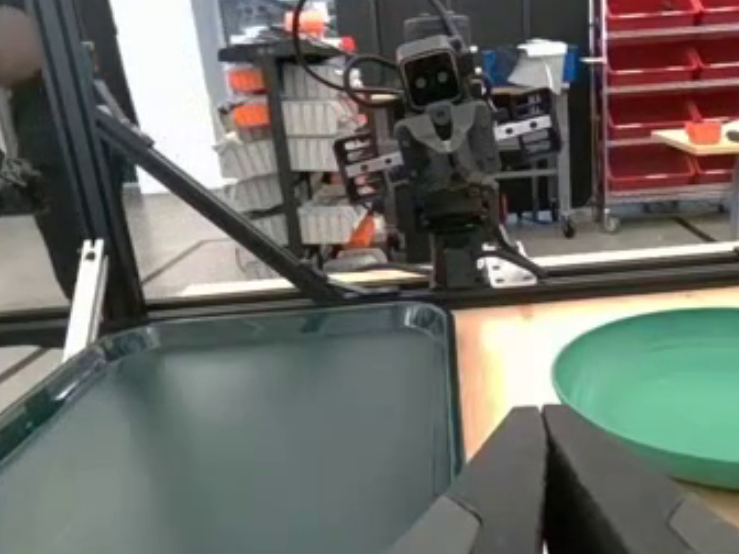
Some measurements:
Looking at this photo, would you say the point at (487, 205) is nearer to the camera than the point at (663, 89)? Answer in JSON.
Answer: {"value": true}
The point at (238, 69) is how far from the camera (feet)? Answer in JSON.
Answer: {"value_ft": 8.6}
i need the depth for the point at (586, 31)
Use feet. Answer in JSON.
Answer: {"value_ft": 12.9}
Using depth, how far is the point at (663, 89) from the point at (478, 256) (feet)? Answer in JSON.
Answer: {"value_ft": 11.2}
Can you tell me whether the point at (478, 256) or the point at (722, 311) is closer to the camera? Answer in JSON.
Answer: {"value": "point at (722, 311)"}
